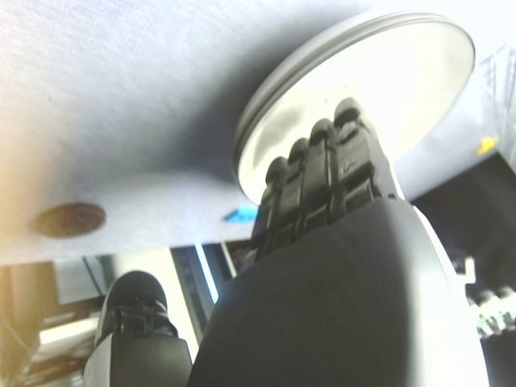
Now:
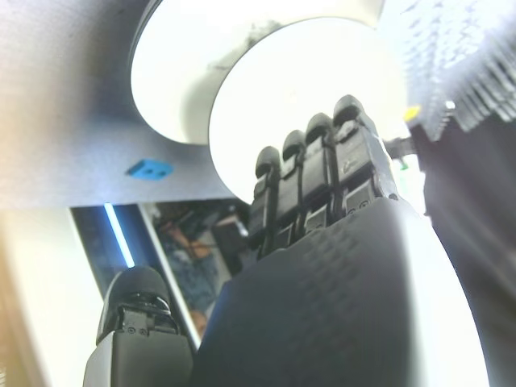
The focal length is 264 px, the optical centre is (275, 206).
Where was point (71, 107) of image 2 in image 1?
[195, 178]
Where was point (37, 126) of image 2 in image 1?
[170, 192]
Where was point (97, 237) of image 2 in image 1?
[186, 267]
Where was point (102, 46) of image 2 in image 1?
[224, 136]
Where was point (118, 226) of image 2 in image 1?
[202, 257]
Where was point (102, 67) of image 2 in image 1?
[221, 149]
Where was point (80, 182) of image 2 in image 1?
[188, 228]
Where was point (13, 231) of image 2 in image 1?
[123, 261]
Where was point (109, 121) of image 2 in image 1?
[218, 184]
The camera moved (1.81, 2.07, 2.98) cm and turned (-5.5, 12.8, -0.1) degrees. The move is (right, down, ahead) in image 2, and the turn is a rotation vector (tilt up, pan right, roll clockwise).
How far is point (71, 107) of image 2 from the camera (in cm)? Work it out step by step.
Same point in image 1: (195, 178)
Lens distortion: small
Corrected for the turn = (195, 178) rotated by (5.5, -12.8, 0.1) degrees = (123, 147)
Shift in x = 123 − 71 = 52 px
Pixels from centre = 123 − 275 = -152 px
Depth = (focal length × move right − pixels from centre × move ahead) / shift = (264 × 1.81 − (-152) × 2.98) / 52 = (477.84 − (-452.96)) / 52 = 930.8 / 52 = 17.9 cm
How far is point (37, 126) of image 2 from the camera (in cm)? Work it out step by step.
Same point in image 1: (170, 192)
Lens distortion: small
Corrected for the turn = (170, 192) rotated by (5.5, -12.8, 0.1) degrees = (92, 163)
Shift in x = 92 − 37 = 55 px
Pixels from centre = 92 − 275 = -183 px
Depth = (focal length × move right − pixels from centre × move ahead) / shift = (264 × 1.81 − (-183) × 2.98) / 55 = (477.84 − (-545.34)) / 55 = 1023.18 / 55 = 18.6 cm
